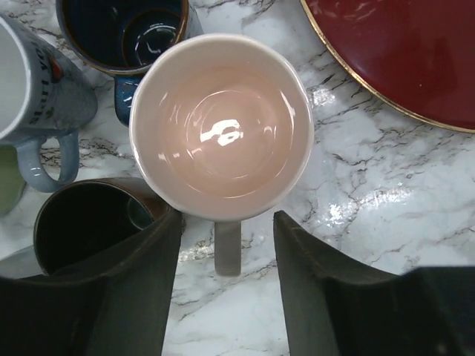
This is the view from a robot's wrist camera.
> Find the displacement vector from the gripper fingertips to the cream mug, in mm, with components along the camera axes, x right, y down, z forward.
(-25, -42, 22)
